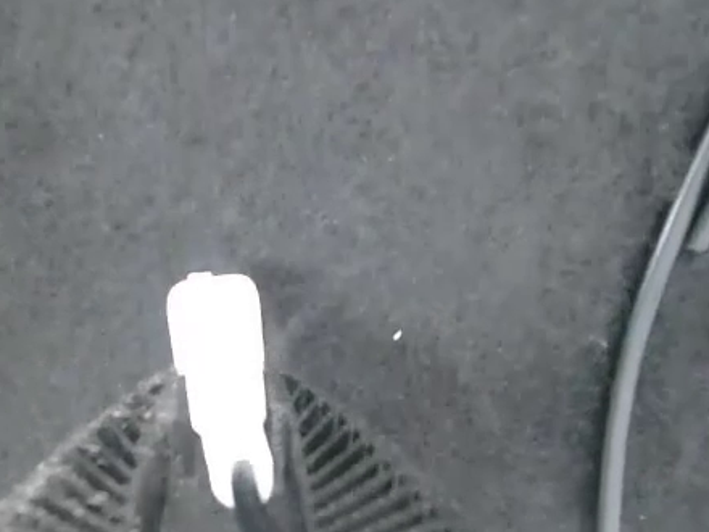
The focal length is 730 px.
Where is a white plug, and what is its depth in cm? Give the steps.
Pixel: (213, 308)
Edges: (187, 392), (264, 385)
Span in pixels = √((264 − 187)² + (392 − 385)²) = 77 px
Physical span ≈ 1.3 cm
Distance = focal length × physical span / span in pixels = 730 × 1.3 / 77 = 12.3 cm
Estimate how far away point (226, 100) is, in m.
0.117
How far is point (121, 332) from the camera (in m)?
0.130
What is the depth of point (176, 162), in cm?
12.0
